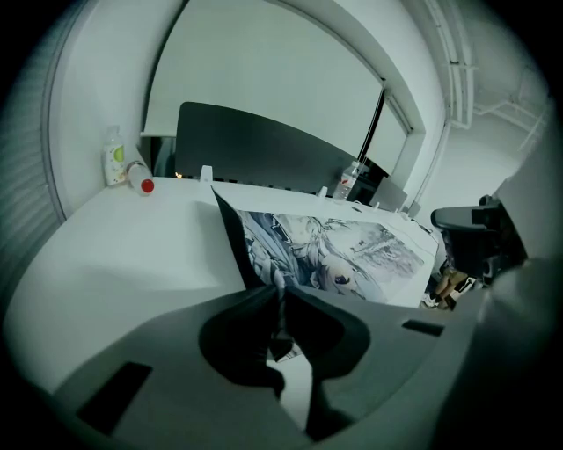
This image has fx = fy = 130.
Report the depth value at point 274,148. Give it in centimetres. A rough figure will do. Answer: 44 centimetres
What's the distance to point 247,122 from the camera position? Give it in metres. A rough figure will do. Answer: 0.36 metres
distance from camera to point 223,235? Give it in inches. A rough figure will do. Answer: 9 inches
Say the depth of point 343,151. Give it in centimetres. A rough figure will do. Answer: 55 centimetres
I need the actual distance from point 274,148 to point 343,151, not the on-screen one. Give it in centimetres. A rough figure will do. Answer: 34 centimetres
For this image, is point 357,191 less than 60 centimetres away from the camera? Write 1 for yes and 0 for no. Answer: 0
